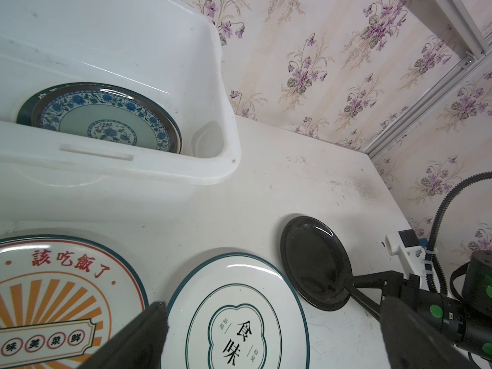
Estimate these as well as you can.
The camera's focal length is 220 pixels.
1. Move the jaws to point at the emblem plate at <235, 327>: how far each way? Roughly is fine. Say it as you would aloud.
Five centimetres to the left, seventeen centimetres down
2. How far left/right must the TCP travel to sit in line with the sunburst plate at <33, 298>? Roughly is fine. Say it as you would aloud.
Twenty-one centimetres to the left
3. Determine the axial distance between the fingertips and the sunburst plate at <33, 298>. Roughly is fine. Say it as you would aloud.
Seven centimetres
